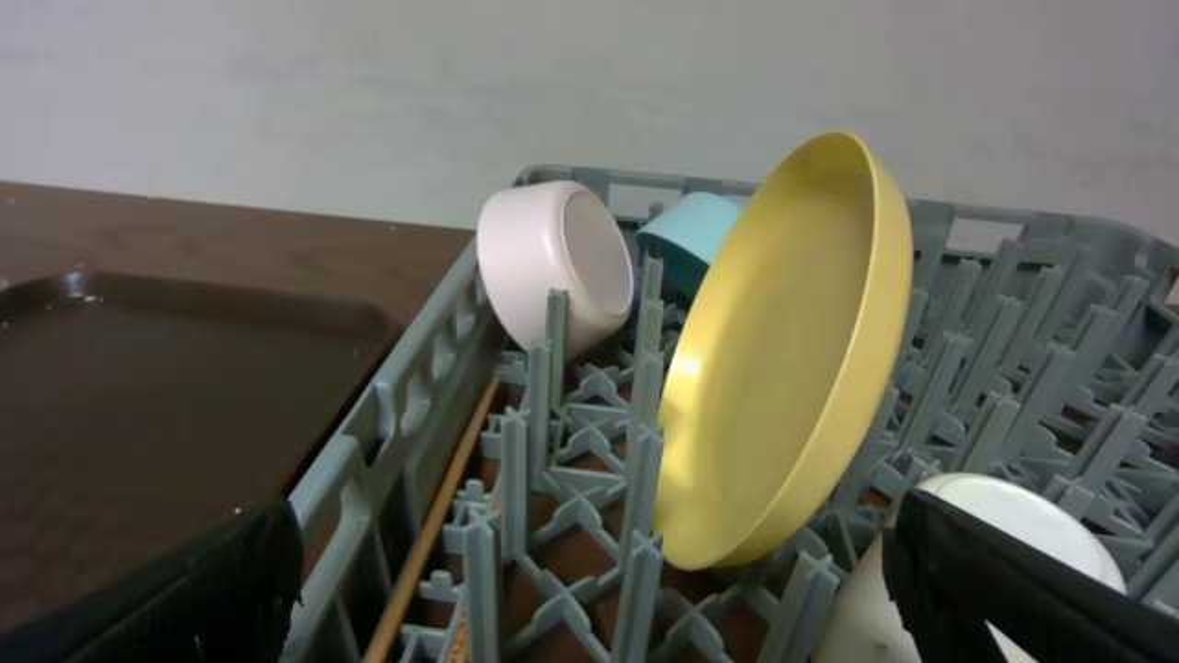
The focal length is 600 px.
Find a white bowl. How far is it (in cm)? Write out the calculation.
Position in the image: (549, 242)
Edge pixels: (531, 186), (580, 350)
Size in the image = sqrt((580 - 531)^2 + (350 - 186)^2) = 171 px
True size: about 10.4 cm
Distance from the camera = focal length * true size / size in the image = 600 * 10.4 / 171 = 36.5 cm
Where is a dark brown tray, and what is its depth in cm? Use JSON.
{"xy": [181, 383], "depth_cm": 38.2}
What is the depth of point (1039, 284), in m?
0.460
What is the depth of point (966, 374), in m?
0.413
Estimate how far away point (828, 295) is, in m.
0.251
